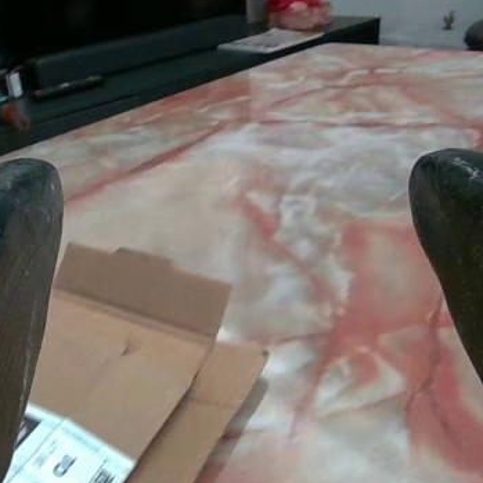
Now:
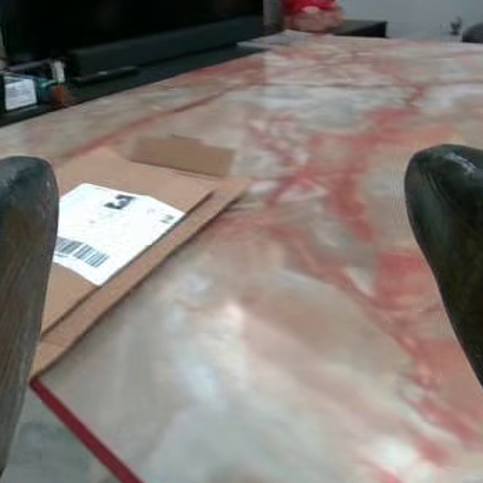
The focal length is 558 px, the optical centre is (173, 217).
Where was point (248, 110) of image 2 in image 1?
[243, 169]
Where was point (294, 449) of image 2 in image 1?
out of view
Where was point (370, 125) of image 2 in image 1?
hidden
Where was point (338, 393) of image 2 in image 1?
out of view
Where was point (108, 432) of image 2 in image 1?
out of view
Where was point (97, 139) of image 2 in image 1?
hidden
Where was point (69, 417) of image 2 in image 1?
out of view
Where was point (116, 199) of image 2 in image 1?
hidden
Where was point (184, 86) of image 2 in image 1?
[153, 123]
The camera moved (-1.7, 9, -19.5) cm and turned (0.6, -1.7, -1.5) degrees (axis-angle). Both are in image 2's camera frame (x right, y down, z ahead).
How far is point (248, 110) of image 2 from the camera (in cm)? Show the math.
Match in image 1: (243, 169)
Lens distortion: small
With the camera's turn undone = (243, 169) rotated by (-0.6, 1.7, 1.5) degrees = (261, 177)
Parallax in y = 177 − 110 = 67 px
Pixels from centre = 177 − 217 = -40 px
Depth = (focal length × move down − pixels from centre × move ahead) ÷ parallax = (558 × 9 − (-40) × (-19.5)) ÷ 67 = (5022 − 780) ÷ 67 = 4242 ÷ 67 = 63.3 cm
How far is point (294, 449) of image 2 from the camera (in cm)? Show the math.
Match in image 1: out of view, so can't triangulate
Estimated depth ≈ 21.5 cm
